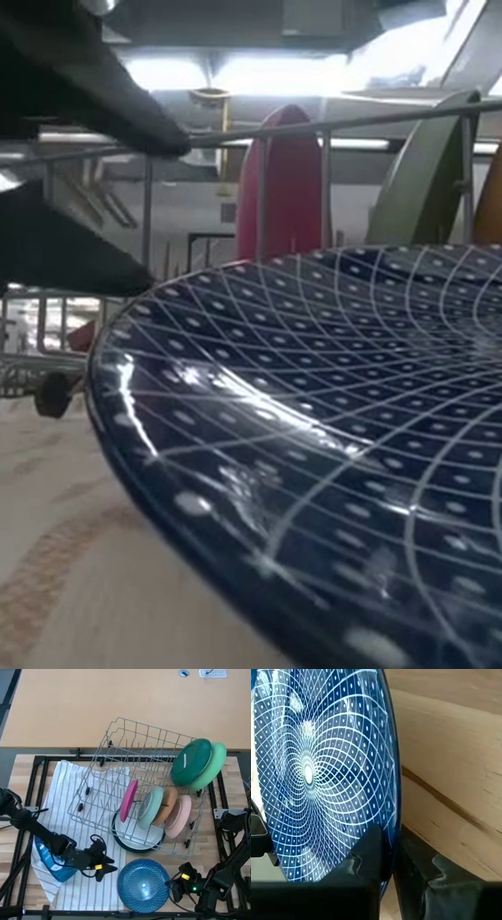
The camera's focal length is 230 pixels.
Prompt: left or right of the gripper, the blue patterned plate at (311, 766)?
Response: Left.

Prompt: Seen from my wrist camera, is the blue patterned plate at (311, 766) above or below my line, and how far? (Unit: centimetres)
Response: 1.1 cm up.

Prompt: Would the blue patterned plate at (311, 766) remain out ahead of the end effector after it moves 20 cm forward?
Response: Nope.

